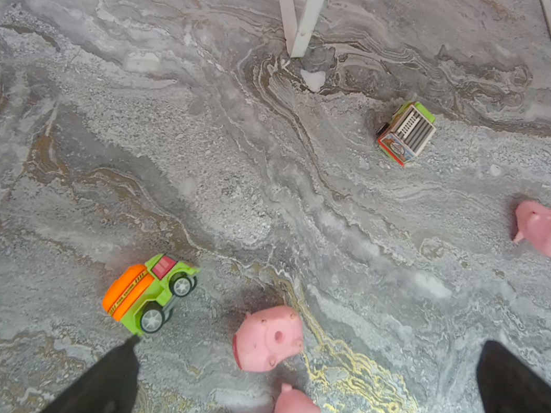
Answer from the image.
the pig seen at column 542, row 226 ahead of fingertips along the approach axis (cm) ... 16.3
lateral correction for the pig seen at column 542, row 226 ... right
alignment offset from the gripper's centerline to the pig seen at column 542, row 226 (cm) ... 18.5 to the right, 8.0 down
